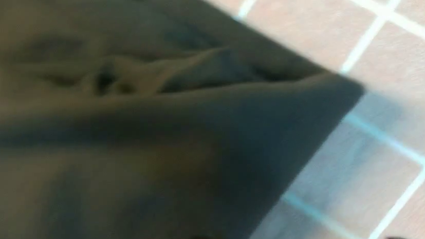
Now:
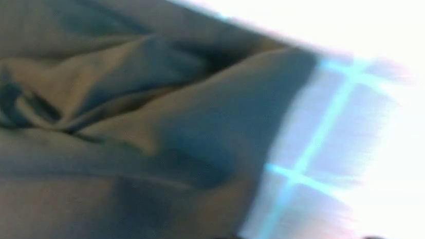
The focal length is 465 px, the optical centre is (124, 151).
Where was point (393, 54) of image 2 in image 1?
out of view
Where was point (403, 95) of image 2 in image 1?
out of view
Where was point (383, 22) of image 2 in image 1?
out of view
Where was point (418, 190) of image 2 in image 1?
out of view
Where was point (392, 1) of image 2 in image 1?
out of view
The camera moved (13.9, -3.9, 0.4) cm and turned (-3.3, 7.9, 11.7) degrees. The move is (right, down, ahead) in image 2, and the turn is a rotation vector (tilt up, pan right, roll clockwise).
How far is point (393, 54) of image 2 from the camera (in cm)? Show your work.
Same point in image 1: out of view, so can't triangulate
Depth by eye ~ 16.8 cm
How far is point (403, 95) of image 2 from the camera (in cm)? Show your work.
Same point in image 1: out of view, so can't triangulate
Depth by eye ~ 17.1 cm
